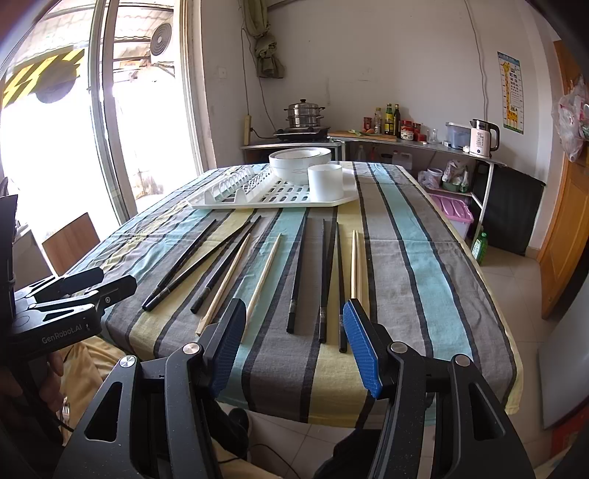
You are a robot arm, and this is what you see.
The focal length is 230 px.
Q: nearer the camera? the white cylindrical holder at <325, 183> or point <150, 97>
A: The white cylindrical holder at <325, 183>.
Q: Estimate the camera's range to point <394, 143>.
A: 44.8 in.
Q: At what distance from the camera does point <200, 83> appear?
A: 42.2 in.
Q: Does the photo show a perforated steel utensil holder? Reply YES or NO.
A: NO.
